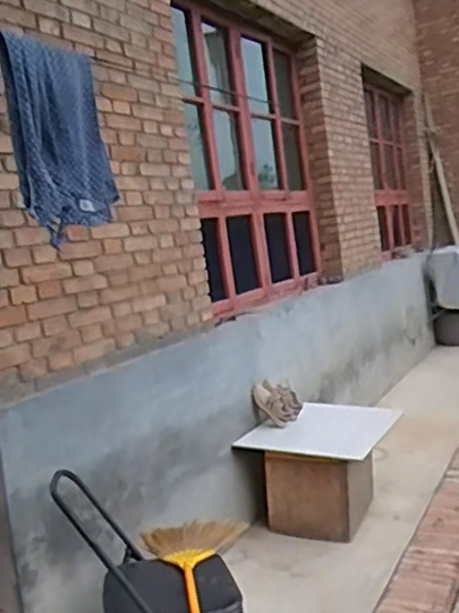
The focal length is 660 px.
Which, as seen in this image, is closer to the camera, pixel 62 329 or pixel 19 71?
pixel 19 71

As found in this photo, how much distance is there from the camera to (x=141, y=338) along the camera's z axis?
8.971 ft

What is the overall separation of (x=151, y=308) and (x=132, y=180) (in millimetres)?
552

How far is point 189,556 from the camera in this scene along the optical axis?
218.5 centimetres

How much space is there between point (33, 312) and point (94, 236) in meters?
0.443

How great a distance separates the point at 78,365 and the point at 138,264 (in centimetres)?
58.0

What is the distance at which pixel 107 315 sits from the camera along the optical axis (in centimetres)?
258.6

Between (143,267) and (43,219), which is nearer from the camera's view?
(43,219)

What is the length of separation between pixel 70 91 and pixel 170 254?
170.0 cm

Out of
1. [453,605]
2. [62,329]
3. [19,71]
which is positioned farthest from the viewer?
[453,605]

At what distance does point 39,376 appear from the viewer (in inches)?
86.64

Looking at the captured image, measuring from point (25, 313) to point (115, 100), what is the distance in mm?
1121

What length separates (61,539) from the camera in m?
2.182

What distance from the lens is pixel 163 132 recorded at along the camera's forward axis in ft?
9.403

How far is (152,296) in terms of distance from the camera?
2.838 m

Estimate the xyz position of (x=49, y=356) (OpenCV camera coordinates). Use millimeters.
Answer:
(-628, 173, 2272)

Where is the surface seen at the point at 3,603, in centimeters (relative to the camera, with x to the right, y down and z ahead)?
(-71.3, 93.7, 207.6)

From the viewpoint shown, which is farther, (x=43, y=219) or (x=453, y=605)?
(x=453, y=605)

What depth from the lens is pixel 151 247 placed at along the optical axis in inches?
112.89

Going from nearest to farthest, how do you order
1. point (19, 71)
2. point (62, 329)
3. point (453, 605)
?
point (19, 71)
point (62, 329)
point (453, 605)

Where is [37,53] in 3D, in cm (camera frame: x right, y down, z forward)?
(-35.5, -46.9, 119.2)

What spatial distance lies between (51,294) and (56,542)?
2.729 feet

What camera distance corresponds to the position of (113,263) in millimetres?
2640
